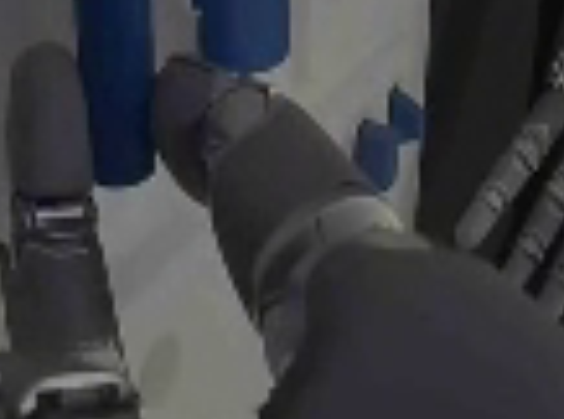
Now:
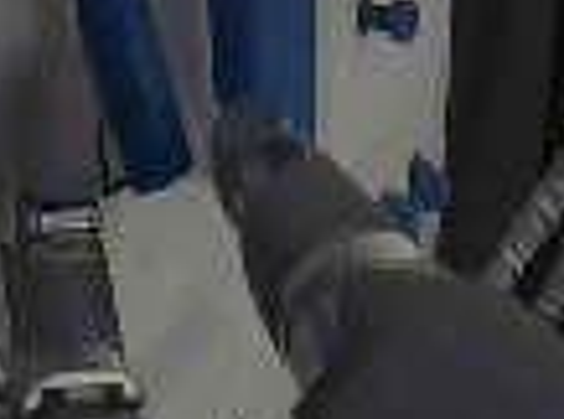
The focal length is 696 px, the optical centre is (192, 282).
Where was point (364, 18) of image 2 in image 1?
out of view
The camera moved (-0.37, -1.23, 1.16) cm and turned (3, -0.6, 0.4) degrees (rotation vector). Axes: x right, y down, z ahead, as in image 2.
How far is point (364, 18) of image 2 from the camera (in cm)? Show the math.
In image 1: out of view, so can't triangulate
Depth ≈ 23.8 cm
